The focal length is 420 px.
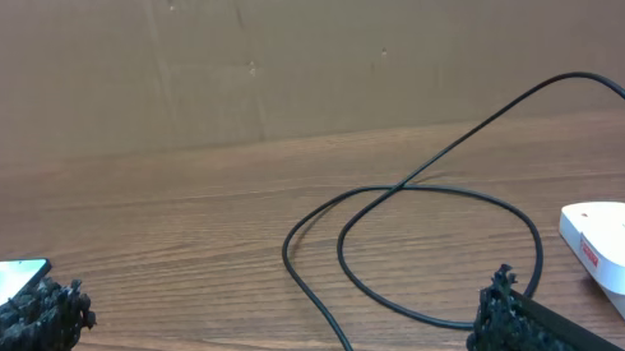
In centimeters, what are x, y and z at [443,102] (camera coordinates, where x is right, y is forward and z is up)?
(18.5, 60.1, 10.4)

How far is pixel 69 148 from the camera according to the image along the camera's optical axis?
0.710 meters

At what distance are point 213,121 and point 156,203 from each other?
0.181 metres

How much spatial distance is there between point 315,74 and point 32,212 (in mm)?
453

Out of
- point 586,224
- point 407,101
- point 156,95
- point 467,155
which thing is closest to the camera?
point 586,224

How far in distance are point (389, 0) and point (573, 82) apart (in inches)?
10.45

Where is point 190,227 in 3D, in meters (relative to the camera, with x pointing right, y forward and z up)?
(-0.140, 0.470, -0.060)

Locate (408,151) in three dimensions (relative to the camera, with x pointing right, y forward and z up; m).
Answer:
(0.124, 0.551, 0.032)

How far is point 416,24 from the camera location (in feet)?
1.820

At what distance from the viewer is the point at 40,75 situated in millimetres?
649

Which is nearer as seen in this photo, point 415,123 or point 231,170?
point 231,170

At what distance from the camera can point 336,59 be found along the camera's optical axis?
58.8 cm

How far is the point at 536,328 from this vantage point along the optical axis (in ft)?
0.259

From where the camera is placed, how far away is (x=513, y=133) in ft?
1.801

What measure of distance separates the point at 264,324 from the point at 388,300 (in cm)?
10.0

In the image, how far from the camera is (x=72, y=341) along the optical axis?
0.090m

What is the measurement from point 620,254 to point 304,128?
0.438 m

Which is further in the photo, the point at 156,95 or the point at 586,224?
the point at 156,95

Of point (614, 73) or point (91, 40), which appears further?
point (91, 40)

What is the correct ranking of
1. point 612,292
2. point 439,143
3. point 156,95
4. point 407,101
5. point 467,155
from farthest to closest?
point 156,95 → point 407,101 → point 439,143 → point 467,155 → point 612,292

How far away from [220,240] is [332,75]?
0.296 meters

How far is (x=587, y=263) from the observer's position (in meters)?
0.305

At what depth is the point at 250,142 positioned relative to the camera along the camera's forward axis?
660 mm
